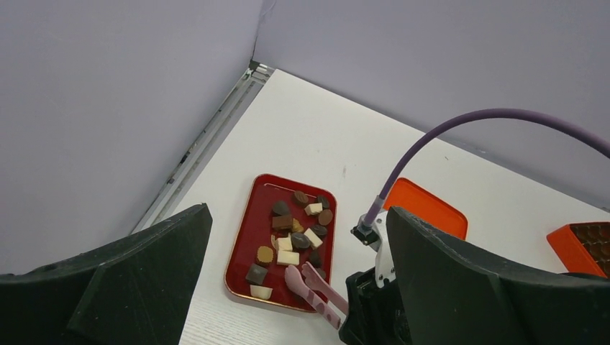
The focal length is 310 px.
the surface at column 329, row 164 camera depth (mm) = 702
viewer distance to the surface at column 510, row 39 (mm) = 684
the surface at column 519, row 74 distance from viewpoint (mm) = 731
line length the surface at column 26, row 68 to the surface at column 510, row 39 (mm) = 830
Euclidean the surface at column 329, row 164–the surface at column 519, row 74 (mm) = 500
